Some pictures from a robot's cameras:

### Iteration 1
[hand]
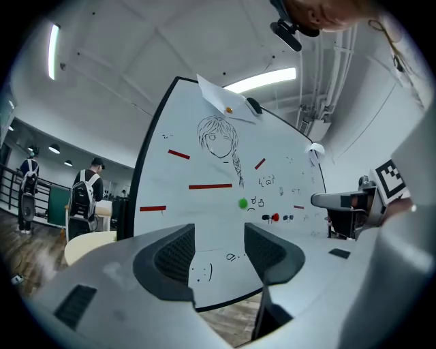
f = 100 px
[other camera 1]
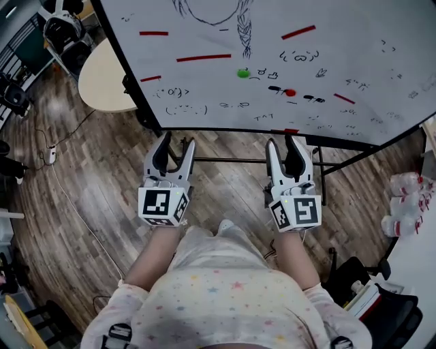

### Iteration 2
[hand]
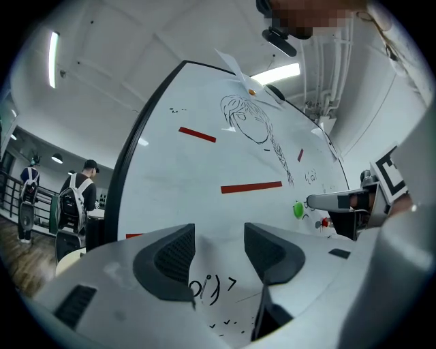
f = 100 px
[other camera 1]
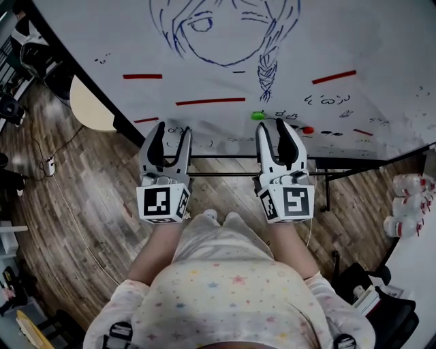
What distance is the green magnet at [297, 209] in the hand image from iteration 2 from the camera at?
Depth: 170 millimeters.

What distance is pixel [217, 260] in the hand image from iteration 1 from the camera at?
About 229 millimeters.

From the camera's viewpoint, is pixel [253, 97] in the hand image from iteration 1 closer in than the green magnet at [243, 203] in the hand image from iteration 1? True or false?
False.

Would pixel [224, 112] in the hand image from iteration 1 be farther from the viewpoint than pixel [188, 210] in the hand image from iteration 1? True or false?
True.

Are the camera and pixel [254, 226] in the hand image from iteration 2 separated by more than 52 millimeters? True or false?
True.

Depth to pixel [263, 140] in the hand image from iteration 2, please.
About 216 millimeters from the camera.

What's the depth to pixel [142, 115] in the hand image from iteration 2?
About 140 millimeters from the camera.

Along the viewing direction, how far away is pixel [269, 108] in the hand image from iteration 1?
Roughly 2308 millimeters.

